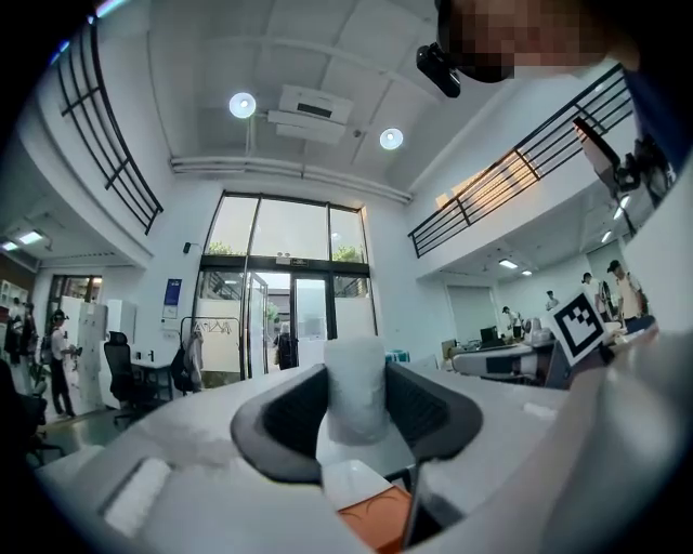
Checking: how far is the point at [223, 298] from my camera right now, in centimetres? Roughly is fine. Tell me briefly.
The point at [223, 298] appears at a camera distance of 250 cm.
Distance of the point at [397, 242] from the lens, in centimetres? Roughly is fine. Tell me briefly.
The point at [397, 242] sits 393 cm from the camera.
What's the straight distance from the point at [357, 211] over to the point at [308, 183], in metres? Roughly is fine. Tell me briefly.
The estimated distance from the point at [308, 183] to the point at [357, 211] is 1.48 m.
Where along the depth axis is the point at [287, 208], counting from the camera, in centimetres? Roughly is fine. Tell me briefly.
Looking through the camera, the point at [287, 208] is about 353 cm away.
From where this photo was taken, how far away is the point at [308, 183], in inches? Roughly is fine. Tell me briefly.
The range from the camera to the point at [308, 183] is 135 in.
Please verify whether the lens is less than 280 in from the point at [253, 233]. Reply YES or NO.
YES
